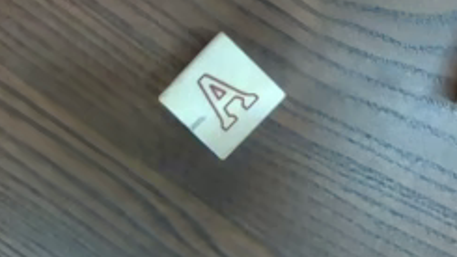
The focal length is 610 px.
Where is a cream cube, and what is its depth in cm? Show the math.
Position in the image: (221, 97)
Edges: (190, 65), (255, 130)
Apparent span = sqrt((255 - 190)^2 + (130 - 65)^2) = 92 px
Actual span: about 2.9 cm
Distance = focal length * actual span / apparent span = 610 * 2.9 / 92 = 19.2 cm
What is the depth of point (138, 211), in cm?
23.1
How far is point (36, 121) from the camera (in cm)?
22.5
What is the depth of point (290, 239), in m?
0.234
